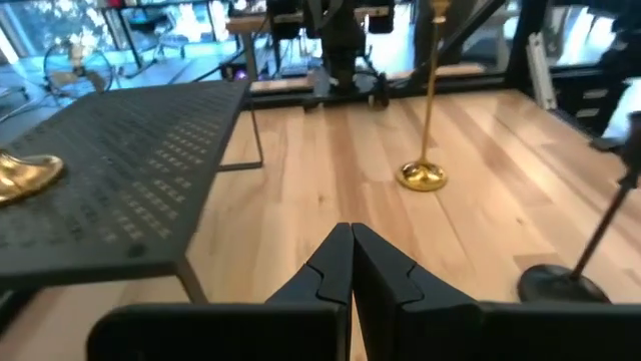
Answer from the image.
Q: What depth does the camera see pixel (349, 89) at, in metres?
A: I'd say 0.682 m.
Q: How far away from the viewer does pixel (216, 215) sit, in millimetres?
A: Depth: 424 mm.
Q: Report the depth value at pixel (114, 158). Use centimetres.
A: Close to 27.7 cm.
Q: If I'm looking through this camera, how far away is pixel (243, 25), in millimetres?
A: Around 1751 mm.
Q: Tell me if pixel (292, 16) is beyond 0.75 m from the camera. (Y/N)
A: N
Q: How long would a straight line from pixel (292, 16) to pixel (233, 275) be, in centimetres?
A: Estimated: 38.3 cm.
